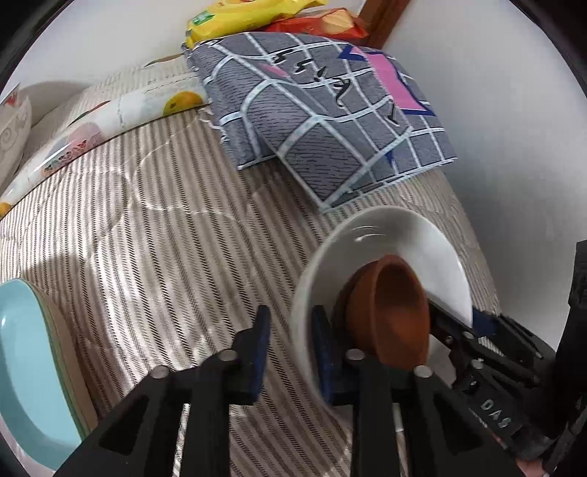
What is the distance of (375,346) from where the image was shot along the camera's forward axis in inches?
3.28

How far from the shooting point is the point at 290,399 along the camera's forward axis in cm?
12.5

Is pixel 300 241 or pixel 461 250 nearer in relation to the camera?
pixel 300 241

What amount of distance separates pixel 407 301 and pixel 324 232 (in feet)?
0.254

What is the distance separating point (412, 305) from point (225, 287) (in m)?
0.118

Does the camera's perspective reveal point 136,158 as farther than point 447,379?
Yes

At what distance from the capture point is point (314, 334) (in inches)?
3.39

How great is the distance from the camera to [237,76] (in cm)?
11.5

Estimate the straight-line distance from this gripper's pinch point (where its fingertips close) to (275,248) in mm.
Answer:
46

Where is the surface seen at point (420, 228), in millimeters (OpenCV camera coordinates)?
(80, -17, 122)

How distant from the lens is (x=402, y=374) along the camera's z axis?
0.068 metres

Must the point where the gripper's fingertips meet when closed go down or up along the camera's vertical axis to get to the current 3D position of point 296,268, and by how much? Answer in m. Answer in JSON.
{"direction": "up", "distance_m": 0.026}

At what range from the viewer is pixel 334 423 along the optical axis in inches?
4.93

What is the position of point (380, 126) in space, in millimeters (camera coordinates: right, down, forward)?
(89, -127, 183)

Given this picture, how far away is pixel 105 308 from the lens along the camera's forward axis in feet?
0.366

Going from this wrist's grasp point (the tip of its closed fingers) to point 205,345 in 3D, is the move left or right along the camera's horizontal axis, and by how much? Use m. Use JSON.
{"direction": "left", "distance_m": 0.051}

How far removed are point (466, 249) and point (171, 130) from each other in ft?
1.126

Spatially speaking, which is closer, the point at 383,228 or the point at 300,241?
the point at 383,228

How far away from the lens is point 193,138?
0.537ft

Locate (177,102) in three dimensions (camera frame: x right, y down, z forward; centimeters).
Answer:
(-10.2, -13.8, 15.1)

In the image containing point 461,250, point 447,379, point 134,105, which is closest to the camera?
point 447,379

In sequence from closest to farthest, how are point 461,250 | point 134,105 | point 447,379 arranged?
point 447,379 < point 134,105 < point 461,250

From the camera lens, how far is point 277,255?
0.152m

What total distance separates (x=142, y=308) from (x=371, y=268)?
0.136m

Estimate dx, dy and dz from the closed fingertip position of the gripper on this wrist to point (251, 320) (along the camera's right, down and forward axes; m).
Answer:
(-0.024, 0.006, 0.005)

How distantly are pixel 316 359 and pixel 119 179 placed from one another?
0.189 meters

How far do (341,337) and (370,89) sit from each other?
0.765ft
